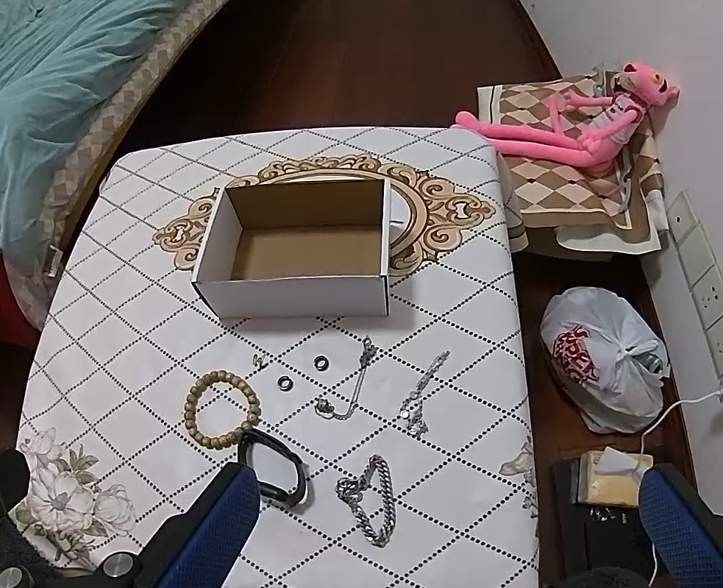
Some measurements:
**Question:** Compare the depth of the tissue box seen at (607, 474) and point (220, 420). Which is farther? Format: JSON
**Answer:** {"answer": "tissue box seen at (607, 474)"}

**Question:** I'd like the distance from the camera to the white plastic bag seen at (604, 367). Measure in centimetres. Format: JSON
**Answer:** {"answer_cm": 66.1}

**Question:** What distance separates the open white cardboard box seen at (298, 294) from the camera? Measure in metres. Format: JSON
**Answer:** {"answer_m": 0.415}

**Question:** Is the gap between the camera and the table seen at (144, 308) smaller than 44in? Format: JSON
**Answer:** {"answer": true}

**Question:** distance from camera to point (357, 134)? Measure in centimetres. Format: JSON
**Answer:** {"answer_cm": 59.9}

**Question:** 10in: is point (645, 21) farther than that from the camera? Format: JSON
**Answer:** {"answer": true}

